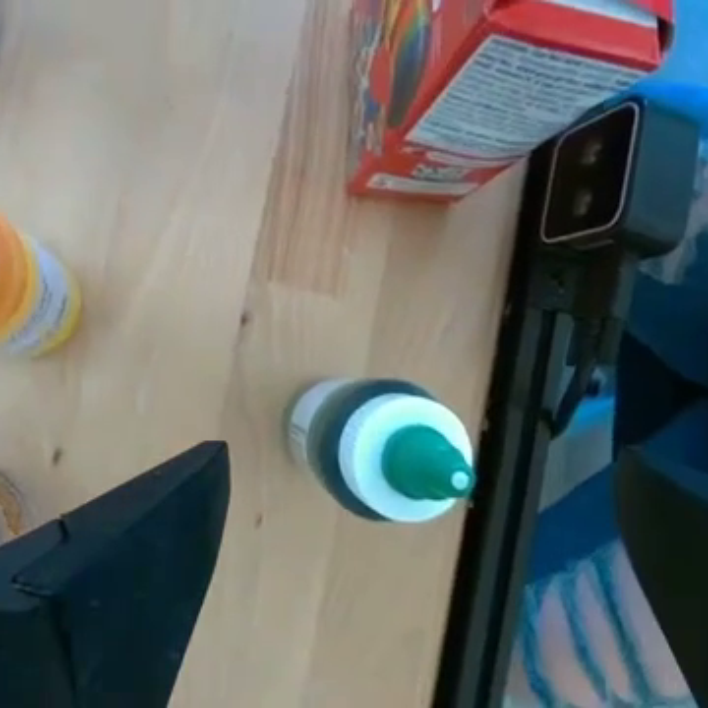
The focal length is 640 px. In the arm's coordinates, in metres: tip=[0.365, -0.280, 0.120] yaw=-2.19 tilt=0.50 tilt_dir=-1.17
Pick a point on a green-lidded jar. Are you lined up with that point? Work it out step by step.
Green-lidded jar: pixel (378, 439)
Going straight down, the gripper lands at: (379, 461)
Error right in the picture: about 0.001 m
Error up in the picture: about 0.003 m
Picture right, in the arm's axes = (cos(yaw), sin(yaw)) = (cos(-2.19), sin(-2.19)) = (-0.580, -0.814)
Picture up, in the arm's axes = (-sin(yaw), cos(yaw)) = (0.814, -0.580)
Move = error right * picture right + error up * picture up = 0.001 * (-0.580, -0.814) + 0.003 * (0.814, -0.580) = (0.002, -0.003) m
Goal = tip + move = (0.365, -0.280) + (0.002, -0.003) = (0.367, -0.283) m
Distance to move = sqrt(0.002^2 + (-0.003)^2) = 0.004 m
Lined up (within 0.02 m)? 0.004 < 0.02, so yes
